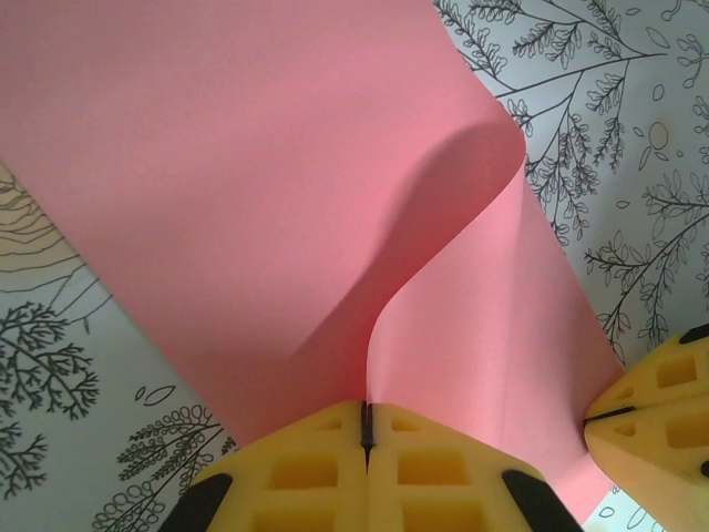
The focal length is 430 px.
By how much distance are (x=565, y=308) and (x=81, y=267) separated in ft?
0.40

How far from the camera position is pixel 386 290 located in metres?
0.10

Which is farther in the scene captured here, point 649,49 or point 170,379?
point 649,49

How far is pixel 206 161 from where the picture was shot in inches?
3.44

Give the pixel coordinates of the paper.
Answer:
(244, 188)

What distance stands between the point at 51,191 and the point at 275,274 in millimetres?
44

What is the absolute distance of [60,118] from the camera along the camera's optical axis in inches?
3.08

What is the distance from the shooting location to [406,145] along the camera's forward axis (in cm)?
10.4

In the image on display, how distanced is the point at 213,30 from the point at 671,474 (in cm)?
13.7

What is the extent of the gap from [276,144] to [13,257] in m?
0.05

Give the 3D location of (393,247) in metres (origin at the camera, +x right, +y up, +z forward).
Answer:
(0.008, 0.005, 0.103)

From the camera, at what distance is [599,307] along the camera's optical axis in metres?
0.13

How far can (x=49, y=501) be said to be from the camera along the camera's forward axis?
0.259 feet

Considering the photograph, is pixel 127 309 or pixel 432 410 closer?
pixel 127 309

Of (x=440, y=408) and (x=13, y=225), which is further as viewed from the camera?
(x=440, y=408)

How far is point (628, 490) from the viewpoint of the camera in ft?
0.38

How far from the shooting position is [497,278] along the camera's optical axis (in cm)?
11.2

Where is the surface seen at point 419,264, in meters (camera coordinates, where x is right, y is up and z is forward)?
(0.015, 0.001, 0.106)
